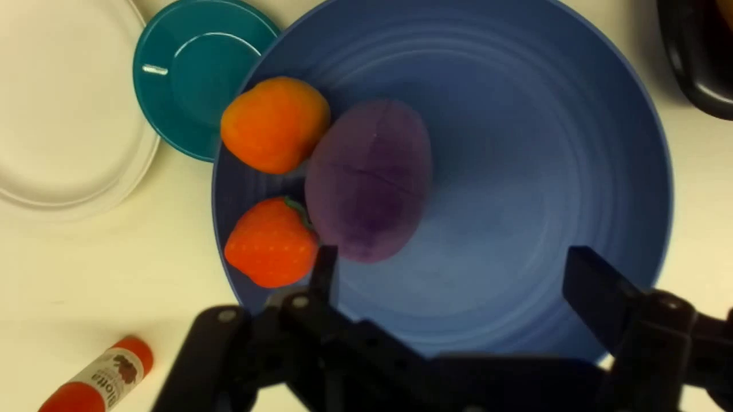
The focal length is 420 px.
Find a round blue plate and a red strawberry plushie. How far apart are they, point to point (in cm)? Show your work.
Round blue plate: at (498, 171), depth ≈ 25.6 cm
Red strawberry plushie: at (271, 245), depth ≈ 23.3 cm
Offset across the image ≈ 14.0 cm
Depth offset = 25.6 - 23.3 = 2.3 cm
Total distance = √(offset across the image² + depth offset²) = √(14.0² + 2.3²) = 14.2 cm
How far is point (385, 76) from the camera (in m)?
0.254
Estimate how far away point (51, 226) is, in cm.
30.2
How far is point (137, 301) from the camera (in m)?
0.304
